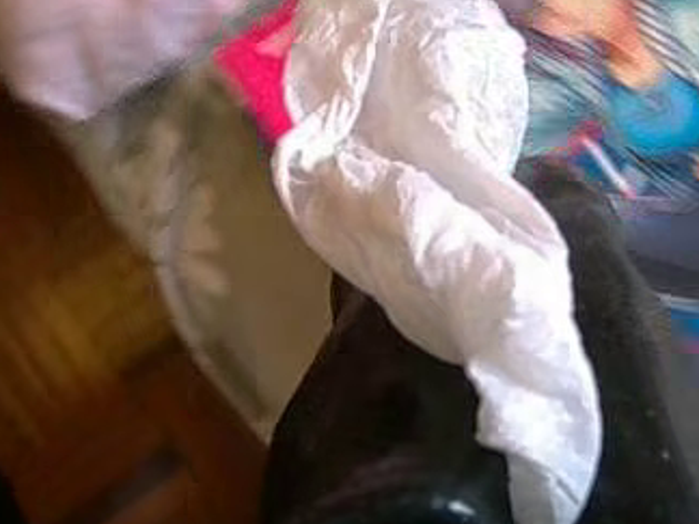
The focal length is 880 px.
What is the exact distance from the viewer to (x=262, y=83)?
0.243 metres

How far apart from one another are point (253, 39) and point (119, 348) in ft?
1.655

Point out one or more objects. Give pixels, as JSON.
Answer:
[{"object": "crumpled white tissue", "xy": [421, 171]}]

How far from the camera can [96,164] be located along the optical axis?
287mm

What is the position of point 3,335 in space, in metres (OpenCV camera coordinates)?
(-0.271, 0.060, 0.723)

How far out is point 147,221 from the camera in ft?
0.933

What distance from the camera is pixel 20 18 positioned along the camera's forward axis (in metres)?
0.242

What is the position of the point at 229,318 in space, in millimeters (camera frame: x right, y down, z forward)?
(-37, 18, 281)

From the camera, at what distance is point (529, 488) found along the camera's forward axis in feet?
0.221

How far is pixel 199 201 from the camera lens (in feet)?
0.888

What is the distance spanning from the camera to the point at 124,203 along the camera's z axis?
28.8 centimetres

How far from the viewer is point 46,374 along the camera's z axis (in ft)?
2.346
